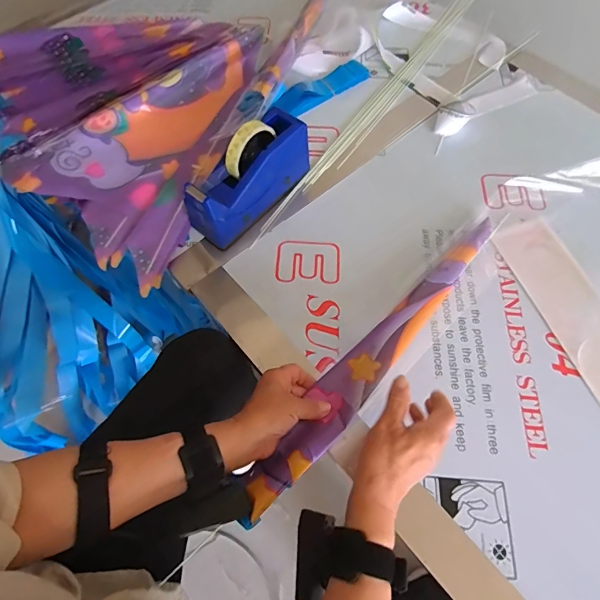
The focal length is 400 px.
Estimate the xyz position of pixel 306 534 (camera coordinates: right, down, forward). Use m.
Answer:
(0.006, 0.210, 0.358)

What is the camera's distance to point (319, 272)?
577 millimetres

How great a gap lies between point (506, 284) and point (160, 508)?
506 mm

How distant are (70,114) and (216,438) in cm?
65.2

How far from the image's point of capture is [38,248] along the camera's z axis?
2.509 feet

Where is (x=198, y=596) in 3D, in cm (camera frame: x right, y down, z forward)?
(-19.7, 57.4, 77.5)

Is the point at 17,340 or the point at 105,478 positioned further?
the point at 17,340

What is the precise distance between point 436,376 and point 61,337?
2.666ft

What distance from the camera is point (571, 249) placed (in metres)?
0.587

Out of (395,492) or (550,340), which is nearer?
(395,492)

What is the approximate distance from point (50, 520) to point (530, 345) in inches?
21.52

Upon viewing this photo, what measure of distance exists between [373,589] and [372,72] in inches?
31.04

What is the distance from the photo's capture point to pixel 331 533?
349 millimetres

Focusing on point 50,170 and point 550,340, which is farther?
point 50,170

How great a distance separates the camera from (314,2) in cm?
78.2

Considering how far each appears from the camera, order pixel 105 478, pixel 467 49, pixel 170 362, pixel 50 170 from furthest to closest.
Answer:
pixel 467 49 > pixel 50 170 > pixel 170 362 > pixel 105 478

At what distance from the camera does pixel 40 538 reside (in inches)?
11.85

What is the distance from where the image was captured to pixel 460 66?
75.7 centimetres

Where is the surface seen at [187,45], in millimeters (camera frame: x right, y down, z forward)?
(-221, -497, 783)

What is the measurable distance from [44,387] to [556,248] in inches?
35.46

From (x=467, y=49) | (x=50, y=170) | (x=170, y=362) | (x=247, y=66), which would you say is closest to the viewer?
(x=170, y=362)

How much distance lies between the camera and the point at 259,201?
1.948ft

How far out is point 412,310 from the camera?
0.510 meters
